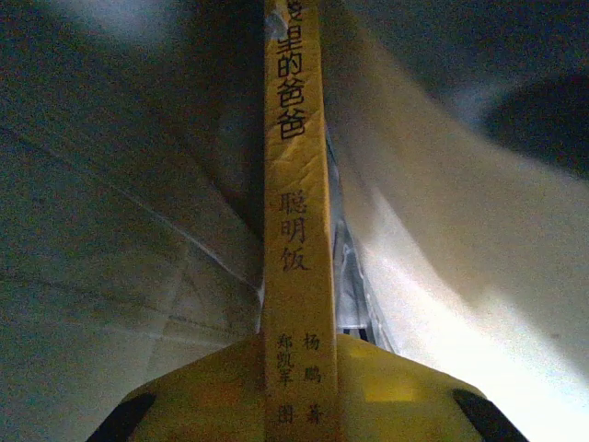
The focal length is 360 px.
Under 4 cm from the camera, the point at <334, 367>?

no

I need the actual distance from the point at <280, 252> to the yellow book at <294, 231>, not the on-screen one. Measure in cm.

about 0.5 cm

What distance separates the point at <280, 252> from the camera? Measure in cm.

about 6.8 cm

